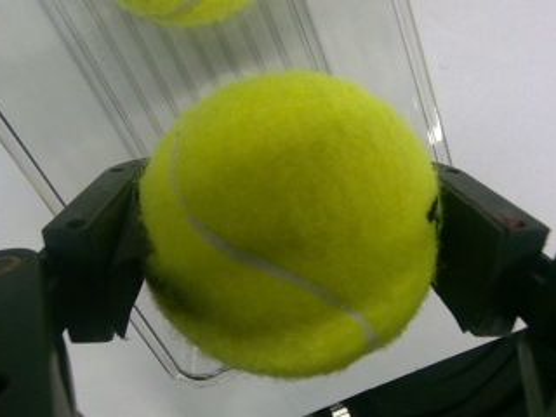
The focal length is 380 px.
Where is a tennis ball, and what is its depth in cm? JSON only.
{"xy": [287, 191], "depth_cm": 7.5}
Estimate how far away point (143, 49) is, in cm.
15.1
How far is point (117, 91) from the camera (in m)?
0.150
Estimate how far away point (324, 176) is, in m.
0.076
